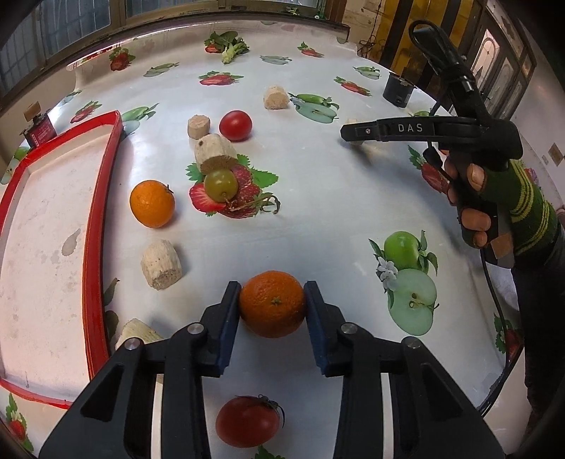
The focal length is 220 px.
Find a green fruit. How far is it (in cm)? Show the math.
Pixel: (221, 184)
Opposite edges: (206, 193), (236, 178)
Apparent size = sqrt((236 - 206)^2 + (193 - 178)^2) = 34 px
Actual size ≈ 2.5 cm
Depth = focal length * actual size / apparent size = 220 * 2.5 / 34 = 16.2 cm
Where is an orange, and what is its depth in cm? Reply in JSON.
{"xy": [273, 304], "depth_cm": 9.8}
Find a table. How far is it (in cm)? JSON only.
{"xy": [318, 219], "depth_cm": 17.0}
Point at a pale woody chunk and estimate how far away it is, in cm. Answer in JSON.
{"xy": [161, 265], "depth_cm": 11.4}
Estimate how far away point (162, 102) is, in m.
0.250
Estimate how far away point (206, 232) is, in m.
0.153
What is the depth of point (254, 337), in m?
0.121
